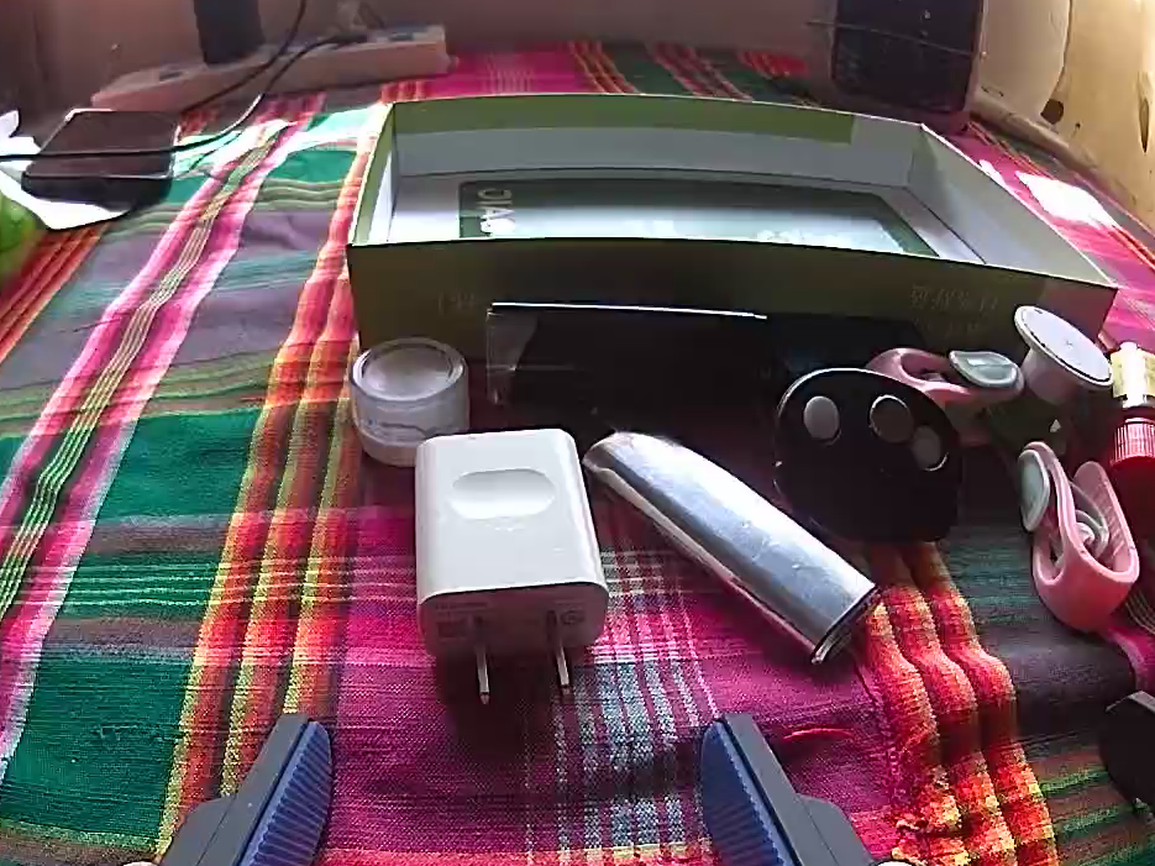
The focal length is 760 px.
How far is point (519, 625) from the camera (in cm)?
13.2
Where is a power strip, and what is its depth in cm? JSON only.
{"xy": [415, 50], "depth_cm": 43.0}
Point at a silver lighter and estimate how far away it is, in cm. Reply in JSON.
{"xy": [703, 507], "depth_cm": 15.0}
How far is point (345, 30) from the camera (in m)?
0.44
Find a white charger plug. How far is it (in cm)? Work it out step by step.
Pixel: (512, 573)
Edge pixels: (416, 571), (600, 560)
Size in pixels = √((600 - 416)² + (571 - 560)²) = 184 px
Real size ≈ 3.2 cm
Distance from the camera = focal length · real size / size in pixels = 760 · 3.2 / 184 = 13.2 cm
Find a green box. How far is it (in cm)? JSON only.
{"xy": [593, 194], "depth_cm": 27.8}
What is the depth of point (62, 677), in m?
0.14
